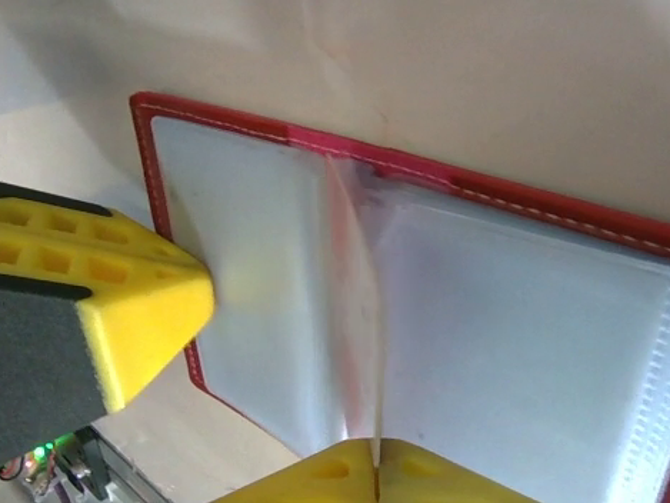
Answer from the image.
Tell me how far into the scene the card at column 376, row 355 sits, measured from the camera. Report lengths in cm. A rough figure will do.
13 centimeters

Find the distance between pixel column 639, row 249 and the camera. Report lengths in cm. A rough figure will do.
8 centimeters

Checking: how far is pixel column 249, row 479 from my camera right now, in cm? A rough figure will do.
22 centimeters

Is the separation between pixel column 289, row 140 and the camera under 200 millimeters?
yes

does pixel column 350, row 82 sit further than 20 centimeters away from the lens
no

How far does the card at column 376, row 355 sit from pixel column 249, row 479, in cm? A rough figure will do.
13 centimeters

